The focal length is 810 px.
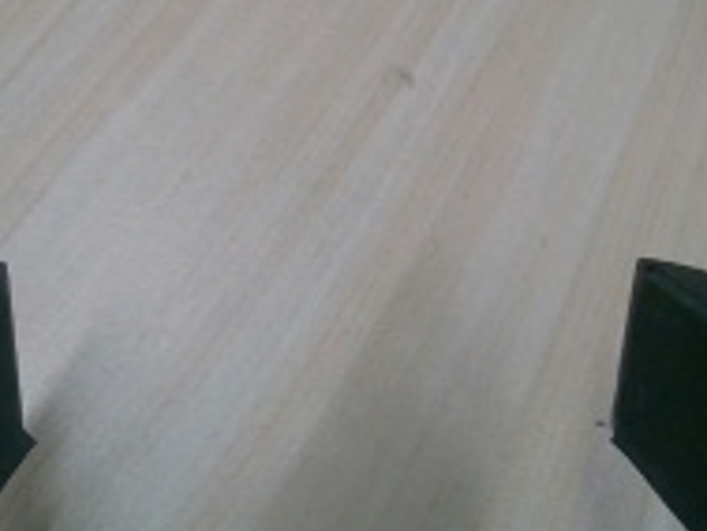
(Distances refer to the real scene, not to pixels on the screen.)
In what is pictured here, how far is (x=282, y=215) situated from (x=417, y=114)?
0.115ft

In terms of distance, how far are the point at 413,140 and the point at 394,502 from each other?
65 mm

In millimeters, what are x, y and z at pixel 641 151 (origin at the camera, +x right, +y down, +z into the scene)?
(54, -22, 162)

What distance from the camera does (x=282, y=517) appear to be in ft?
0.373

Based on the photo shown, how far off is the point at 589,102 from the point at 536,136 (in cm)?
1.5

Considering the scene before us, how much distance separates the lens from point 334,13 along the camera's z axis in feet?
0.526

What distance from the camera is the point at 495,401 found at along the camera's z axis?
130mm

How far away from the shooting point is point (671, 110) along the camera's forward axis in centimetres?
16.9

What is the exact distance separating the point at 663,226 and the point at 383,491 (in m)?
0.074

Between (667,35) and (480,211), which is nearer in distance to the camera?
(480,211)

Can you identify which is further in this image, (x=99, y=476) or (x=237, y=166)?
(x=237, y=166)

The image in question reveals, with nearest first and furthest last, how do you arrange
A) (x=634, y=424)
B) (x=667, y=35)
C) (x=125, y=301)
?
1. (x=634, y=424)
2. (x=125, y=301)
3. (x=667, y=35)

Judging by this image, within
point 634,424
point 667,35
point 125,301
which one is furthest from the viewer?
point 667,35

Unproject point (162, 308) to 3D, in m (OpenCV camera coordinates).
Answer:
(-0.030, 0.007, 0.123)

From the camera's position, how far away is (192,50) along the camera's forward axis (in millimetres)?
148

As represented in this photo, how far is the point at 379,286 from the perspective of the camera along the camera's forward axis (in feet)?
0.441

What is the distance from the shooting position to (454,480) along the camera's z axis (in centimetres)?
12.3

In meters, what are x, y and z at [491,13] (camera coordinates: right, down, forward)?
(0.027, -0.051, 0.170)

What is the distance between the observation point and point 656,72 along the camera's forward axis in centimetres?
17.3

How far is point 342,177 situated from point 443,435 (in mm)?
47

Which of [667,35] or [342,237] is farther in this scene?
[667,35]

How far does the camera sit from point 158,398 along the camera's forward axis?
0.117 meters

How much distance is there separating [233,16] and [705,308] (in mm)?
103
